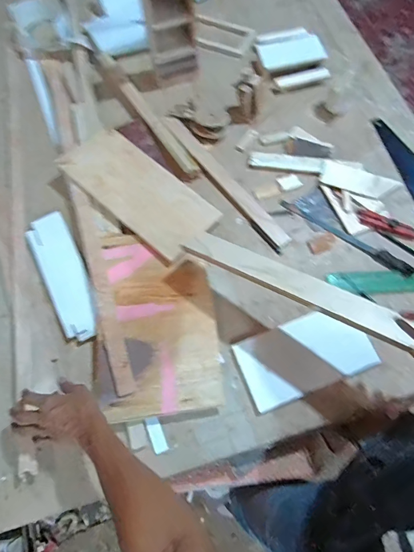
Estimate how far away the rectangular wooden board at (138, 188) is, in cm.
75.4
